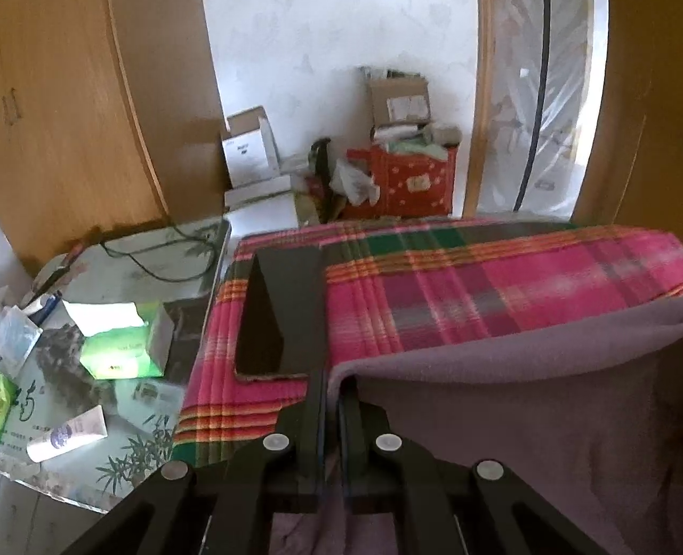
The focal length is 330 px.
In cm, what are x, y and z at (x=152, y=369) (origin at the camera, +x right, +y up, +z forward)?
(-25.4, -12.2, 37.5)

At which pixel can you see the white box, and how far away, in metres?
[250, 152], 1.072 metres

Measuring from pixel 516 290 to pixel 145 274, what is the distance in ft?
2.01

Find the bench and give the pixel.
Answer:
(160, 258)

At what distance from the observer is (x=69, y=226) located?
0.73 m

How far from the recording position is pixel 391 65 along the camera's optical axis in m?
0.98

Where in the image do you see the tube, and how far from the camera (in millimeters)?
(66, 434), 290 millimeters

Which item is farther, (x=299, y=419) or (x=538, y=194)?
(x=538, y=194)

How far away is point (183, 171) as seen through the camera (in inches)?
32.43

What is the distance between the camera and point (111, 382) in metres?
0.38

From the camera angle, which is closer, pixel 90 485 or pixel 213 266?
pixel 90 485

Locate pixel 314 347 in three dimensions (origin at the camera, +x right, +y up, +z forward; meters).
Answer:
(-0.021, -0.056, 0.257)

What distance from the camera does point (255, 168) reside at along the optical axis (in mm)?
1102

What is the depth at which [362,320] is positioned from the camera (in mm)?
283

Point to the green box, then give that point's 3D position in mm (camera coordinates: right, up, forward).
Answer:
(122, 352), at (-289, -96, 355)

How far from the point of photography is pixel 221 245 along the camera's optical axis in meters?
0.60

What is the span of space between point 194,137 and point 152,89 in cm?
26.7

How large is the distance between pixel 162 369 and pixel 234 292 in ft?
0.62

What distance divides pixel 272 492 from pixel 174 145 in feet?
3.04

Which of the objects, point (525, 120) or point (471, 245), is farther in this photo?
point (525, 120)

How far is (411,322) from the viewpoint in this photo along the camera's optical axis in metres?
0.28
